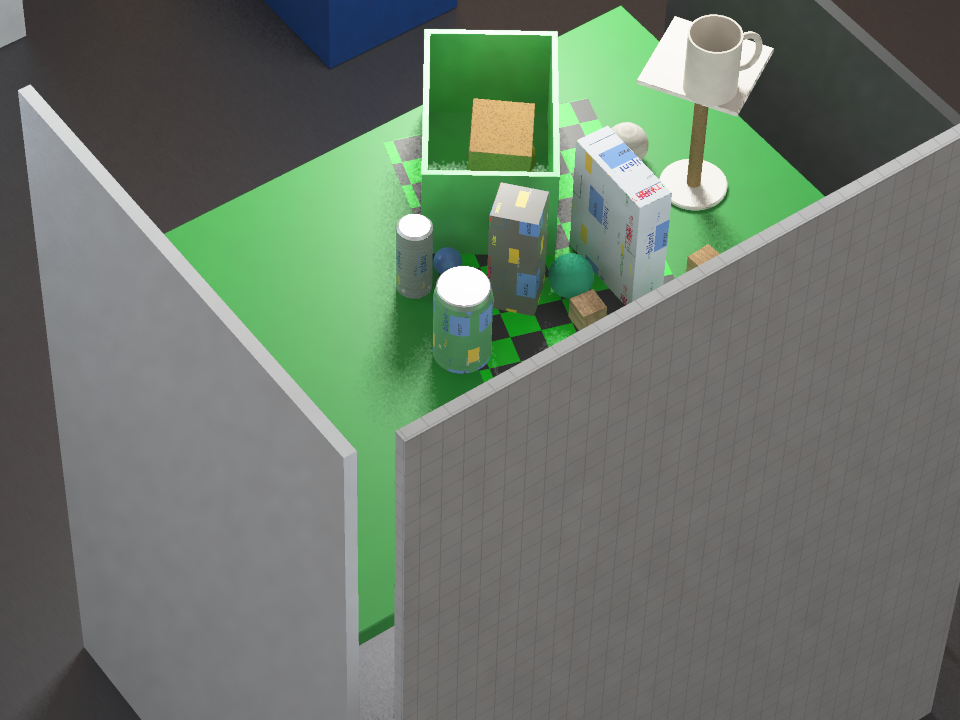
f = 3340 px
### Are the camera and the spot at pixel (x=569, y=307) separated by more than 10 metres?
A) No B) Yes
A)

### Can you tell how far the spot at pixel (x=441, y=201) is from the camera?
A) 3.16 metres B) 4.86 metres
B)

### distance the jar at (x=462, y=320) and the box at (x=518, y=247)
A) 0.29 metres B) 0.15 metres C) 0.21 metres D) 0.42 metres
B)

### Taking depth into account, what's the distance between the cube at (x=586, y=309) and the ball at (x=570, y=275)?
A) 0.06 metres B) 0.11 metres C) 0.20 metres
A)

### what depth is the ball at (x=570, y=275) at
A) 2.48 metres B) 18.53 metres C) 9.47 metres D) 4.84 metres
D)

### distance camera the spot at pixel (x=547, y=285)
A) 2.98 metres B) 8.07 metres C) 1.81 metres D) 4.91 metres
D)

